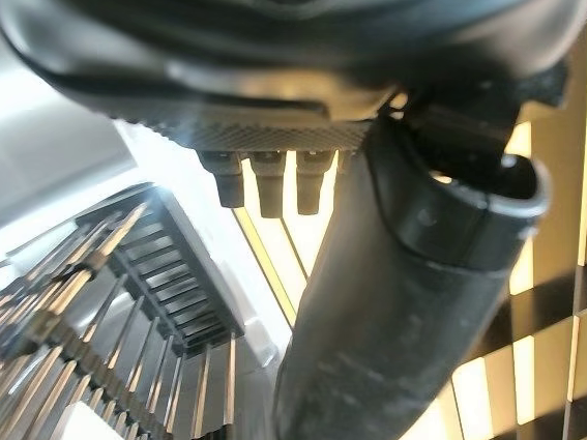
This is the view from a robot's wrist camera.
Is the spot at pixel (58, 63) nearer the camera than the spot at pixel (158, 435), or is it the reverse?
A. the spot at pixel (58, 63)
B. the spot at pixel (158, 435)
A
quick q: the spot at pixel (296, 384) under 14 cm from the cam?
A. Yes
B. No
A
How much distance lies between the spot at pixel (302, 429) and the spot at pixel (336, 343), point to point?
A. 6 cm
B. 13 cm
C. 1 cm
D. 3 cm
D
